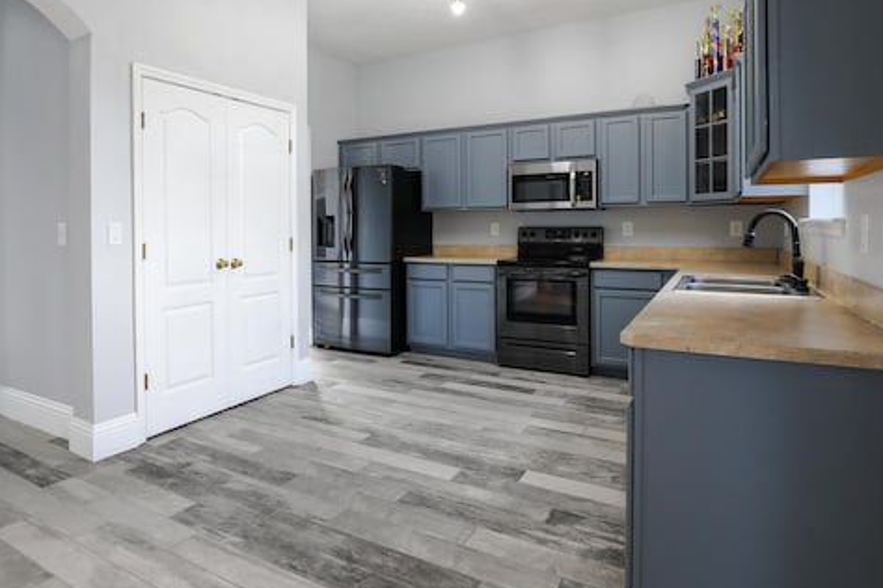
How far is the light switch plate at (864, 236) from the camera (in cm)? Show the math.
Opposite edges: (864, 213), (864, 254)
Actual size ≈ 13.8 cm
Size in pixels = 254 - 213 = 41 px
Focal length ≈ 570 px
Depth = focal length × actual size / size in pixels = 570 × 13.8 / 41 = 191.9 cm
